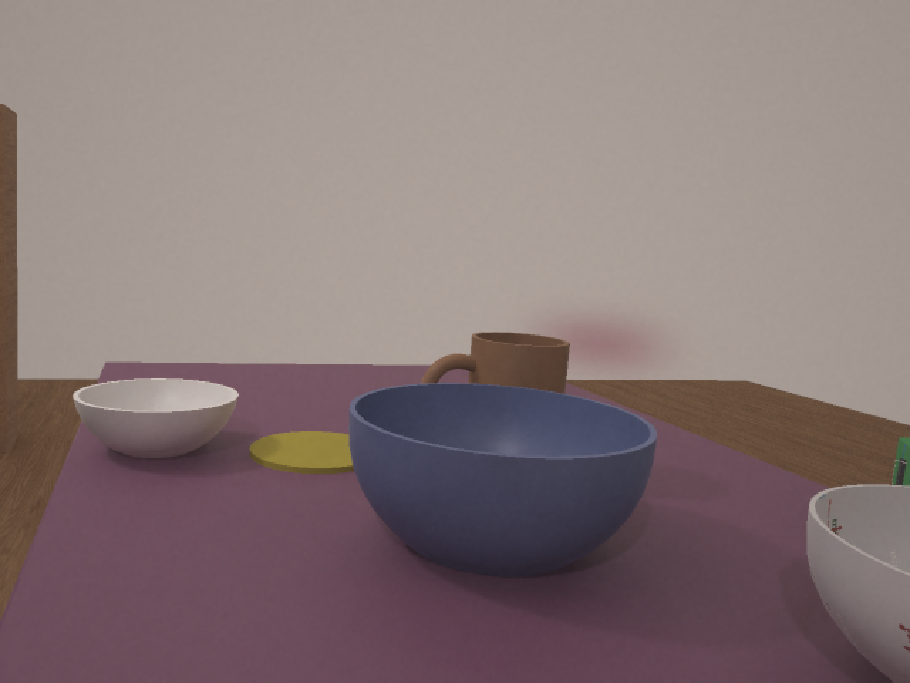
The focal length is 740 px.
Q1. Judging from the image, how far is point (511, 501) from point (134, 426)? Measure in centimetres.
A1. 26.0

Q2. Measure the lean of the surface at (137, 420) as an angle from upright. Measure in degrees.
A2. 16

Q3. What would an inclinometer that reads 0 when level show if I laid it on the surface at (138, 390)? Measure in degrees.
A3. 73

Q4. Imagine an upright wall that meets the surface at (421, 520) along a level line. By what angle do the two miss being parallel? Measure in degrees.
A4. 24

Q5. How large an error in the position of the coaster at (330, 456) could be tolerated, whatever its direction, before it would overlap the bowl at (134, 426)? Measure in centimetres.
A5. 2.2

